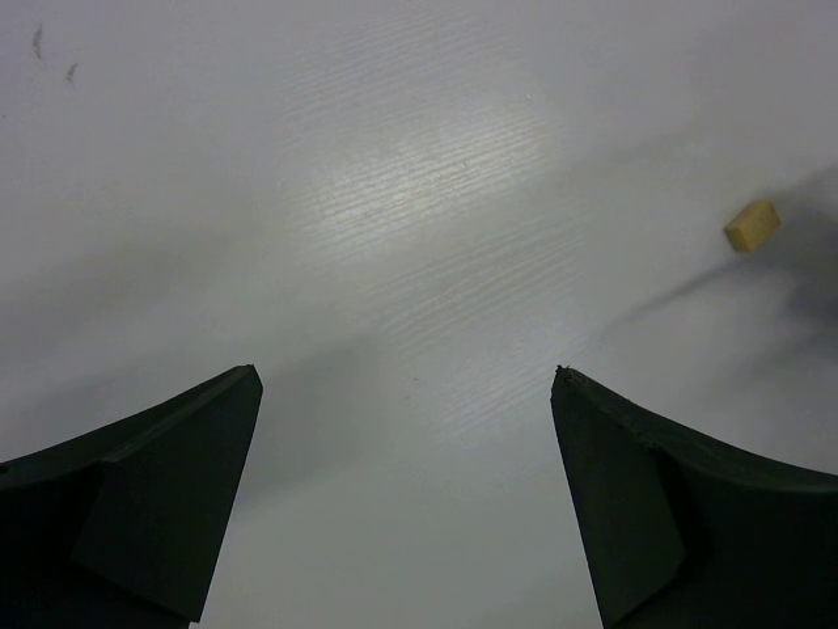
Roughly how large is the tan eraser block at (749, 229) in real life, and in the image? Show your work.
True span ≈ 3.8 cm
Edge pixels: (732, 247), (773, 206)
Span in the image = √((773 - 732)² + (247 - 206)²) = 58 px
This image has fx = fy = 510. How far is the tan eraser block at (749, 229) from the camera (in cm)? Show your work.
Depth = focal length · true span / span in the image = 510 · 3.8 / 58 = 33.4 cm
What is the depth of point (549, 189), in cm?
30.8
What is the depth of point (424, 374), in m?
0.299
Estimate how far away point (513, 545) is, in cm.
33.2
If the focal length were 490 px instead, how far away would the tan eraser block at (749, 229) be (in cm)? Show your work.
Depth = focal length · true span / span in the image = 490 · 3.8 / 58 = 32.1 cm
